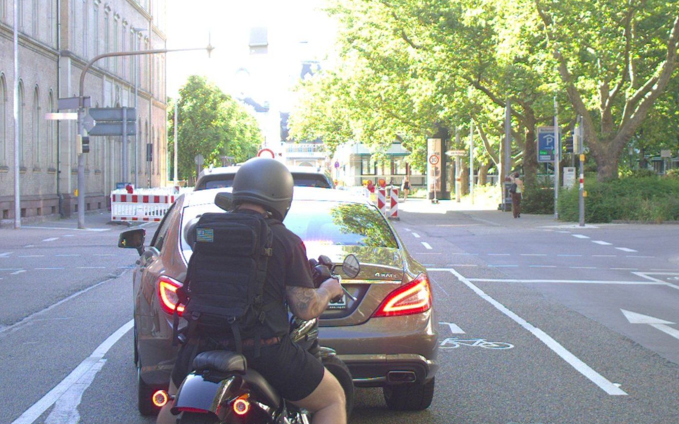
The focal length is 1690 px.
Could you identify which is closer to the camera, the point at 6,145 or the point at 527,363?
the point at 527,363

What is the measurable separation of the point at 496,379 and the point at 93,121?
171ft

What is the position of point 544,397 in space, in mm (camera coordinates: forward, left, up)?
(11624, -1413, -1269)

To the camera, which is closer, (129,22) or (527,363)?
(527,363)

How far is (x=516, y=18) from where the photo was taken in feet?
200

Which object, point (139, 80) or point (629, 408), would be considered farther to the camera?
point (139, 80)

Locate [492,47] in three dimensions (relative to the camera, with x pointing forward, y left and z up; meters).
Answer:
(72.12, -6.53, 6.99)

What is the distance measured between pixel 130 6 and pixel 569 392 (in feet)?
213

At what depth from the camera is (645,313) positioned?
63.2ft

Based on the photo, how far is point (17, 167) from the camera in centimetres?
4959

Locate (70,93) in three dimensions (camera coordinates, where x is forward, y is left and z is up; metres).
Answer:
(59.62, 9.55, 4.17)

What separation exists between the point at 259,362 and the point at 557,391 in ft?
17.9

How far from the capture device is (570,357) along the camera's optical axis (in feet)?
46.5

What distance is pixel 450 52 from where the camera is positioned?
70.2 meters

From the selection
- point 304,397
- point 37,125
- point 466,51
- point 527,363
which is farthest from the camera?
point 466,51

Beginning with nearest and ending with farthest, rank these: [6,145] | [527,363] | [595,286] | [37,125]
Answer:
[527,363]
[595,286]
[6,145]
[37,125]

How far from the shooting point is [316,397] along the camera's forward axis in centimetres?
708

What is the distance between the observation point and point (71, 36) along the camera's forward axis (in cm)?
6010

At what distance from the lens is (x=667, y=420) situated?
34.8 ft

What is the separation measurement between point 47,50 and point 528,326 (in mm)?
40214

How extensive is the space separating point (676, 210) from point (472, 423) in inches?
1730

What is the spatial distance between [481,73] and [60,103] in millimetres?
21230

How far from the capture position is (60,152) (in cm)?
5754
